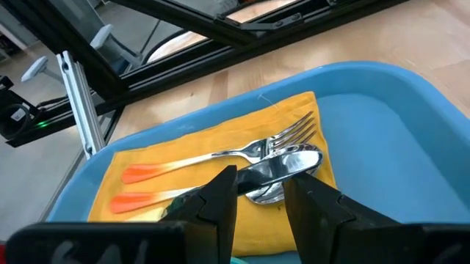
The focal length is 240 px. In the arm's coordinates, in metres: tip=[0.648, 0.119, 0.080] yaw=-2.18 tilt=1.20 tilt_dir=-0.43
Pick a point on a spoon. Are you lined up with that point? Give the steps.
Spoon: at (288, 165)
Where the gripper would land, going straight down: (296, 230)
Gap right in the picture ≈ 0.016 m (measured parallel to the ground, though from here the point appears left of the landing spot)
Gap up in the picture ≈ -0.005 m (measured parallel to the ground, though from here the point appears above the landing spot)
Picture right, in the arm's axes = (cos(yaw), sin(yaw)) = (cos(-2.18), sin(-2.18)) = (-0.572, -0.820)
Picture up, in the arm's axes = (-sin(yaw), cos(yaw)) = (0.820, -0.572)
Move = gap right × picture right + gap up × picture up = 0.016 × (-0.572, -0.820) + (-0.005) × (0.820, -0.572) = (-0.013, -0.010) m
Target = tip + move = (0.648, 0.119) + (-0.013, -0.010) = (0.635, 0.109) m
Distance to move = √((-0.013)² + (-0.010)²) = 0.016 m
Lined up (within 0.02 m)? 0.016 < 0.02, so yes
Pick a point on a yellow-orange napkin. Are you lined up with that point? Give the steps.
Yellow-orange napkin: at (183, 147)
Where the gripper would land, going straight down: (296, 230)
Gap right in the picture ≈ -0.092 m
Gap up in the picture ≈ 0.095 m
Picture right, in the arm's axes = (cos(yaw), sin(yaw)) = (cos(-2.18), sin(-2.18)) = (-0.572, -0.820)
Picture up, in the arm's axes = (-sin(yaw), cos(yaw)) = (0.820, -0.572)
Move = gap right × picture right + gap up × picture up = -0.092 × (-0.572, -0.820) + 0.095 × (0.820, -0.572) = (0.131, 0.021) m
Target = tip + move = (0.648, 0.119) + (0.131, 0.021) = (0.779, 0.140) m
Distance to move = √(0.131² + 0.021²) = 0.133 m
Lined up (within 0.02 m)? 0.133 ≥ 0.02, so no
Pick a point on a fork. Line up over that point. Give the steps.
Fork: at (242, 152)
Where the gripper would land, going straight down: (296, 230)
Gap right in the picture ≈ -0.030 m
Gap up in the picture ≈ 0.068 m
Picture right, in the arm's axes = (cos(yaw), sin(yaw)) = (cos(-2.18), sin(-2.18)) = (-0.572, -0.820)
Picture up, in the arm's axes = (-sin(yaw), cos(yaw)) = (0.820, -0.572)
Move = gap right × picture right + gap up × picture up = -0.030 × (-0.572, -0.820) + 0.068 × (0.820, -0.572) = (0.073, -0.014) m
Target = tip + move = (0.648, 0.119) + (0.073, -0.014) = (0.721, 0.105) m
Distance to move = √(0.073² + (-0.014)²) = 0.074 m
Already lined up (within 0.02 m)? 0.074 ≥ 0.02, so no
